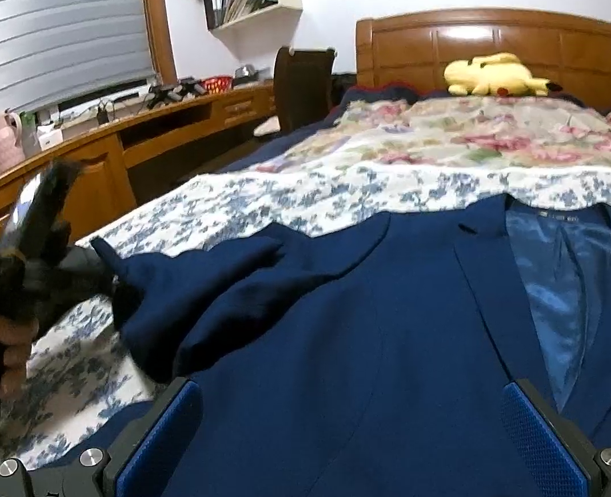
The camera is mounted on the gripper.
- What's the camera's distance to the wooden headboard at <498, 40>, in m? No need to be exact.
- 1.27 m
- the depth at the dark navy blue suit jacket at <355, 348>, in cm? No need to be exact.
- 23 cm
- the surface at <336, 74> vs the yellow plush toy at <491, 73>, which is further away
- the surface at <336, 74>
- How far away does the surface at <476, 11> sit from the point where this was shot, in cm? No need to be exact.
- 128 cm
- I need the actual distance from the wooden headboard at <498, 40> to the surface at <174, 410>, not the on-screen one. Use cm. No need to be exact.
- 180 cm
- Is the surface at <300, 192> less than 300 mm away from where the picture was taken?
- no
